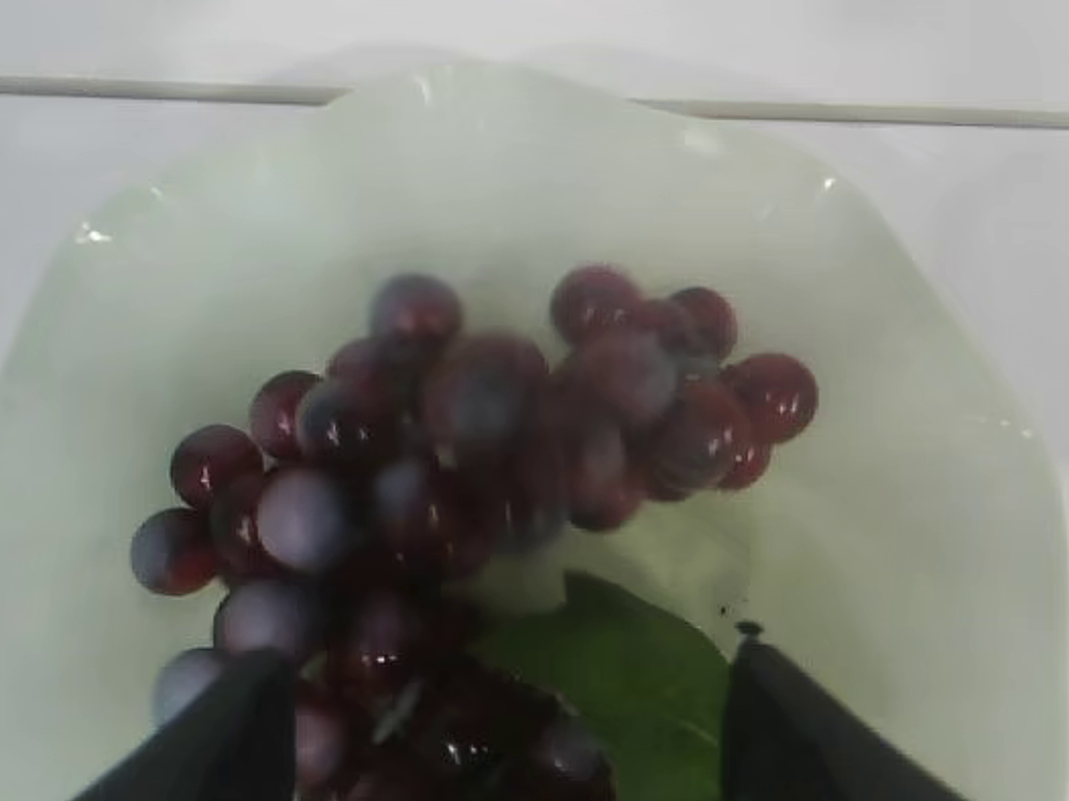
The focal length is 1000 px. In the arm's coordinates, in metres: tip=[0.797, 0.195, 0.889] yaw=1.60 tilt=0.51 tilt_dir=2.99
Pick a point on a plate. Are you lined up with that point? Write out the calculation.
Plate: pixel (893, 549)
Going straight down, the gripper lands at: (488, 696)
Gap right in the picture ≈ 0.103 m
Gap up in the picture ≈ 0.025 m
Picture right, in the arm's axes = (cos(yaw), sin(yaw)) = (cos(1.60), sin(1.60)) = (-0.029, 1.000)
Picture up, in the arm's axes = (-sin(yaw), cos(yaw)) = (-1.000, -0.029)
Move = gap right × picture right + gap up × picture up = 0.103 × (-0.029, 1.000) + 0.025 × (-1.000, -0.029) = (-0.028, 0.102) m
New position = tip + move = (0.797, 0.195) + (-0.028, 0.102) = (0.769, 0.297) m
Length of the move = √((-0.028)² + 0.102²) = 0.106 m
Lined up (within 0.02 m)? 0.106 ≥ 0.02, so no
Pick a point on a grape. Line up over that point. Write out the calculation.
Grape: pixel (171, 553)
Going straight down, the gripper lands at: (488, 696)
Gap right in the picture ≈ -0.056 m
Gap up in the picture ≈ 0.022 m
Picture right, in the arm's axes = (cos(yaw), sin(yaw)) = (cos(1.60), sin(1.60)) = (-0.029, 1.000)
Picture up, in the arm's axes = (-sin(yaw), cos(yaw)) = (-1.000, -0.029)
Move = gap right × picture right + gap up × picture up = -0.056 × (-0.029, 1.000) + 0.022 × (-1.000, -0.029) = (-0.020, -0.057) m
New position = tip + move = (0.797, 0.195) + (-0.020, -0.057) = (0.777, 0.138) m
Length of the move = √((-0.020)² + (-0.057)²) = 0.060 m
Already lined up (within 0.02 m)? 0.060 ≥ 0.02, so no
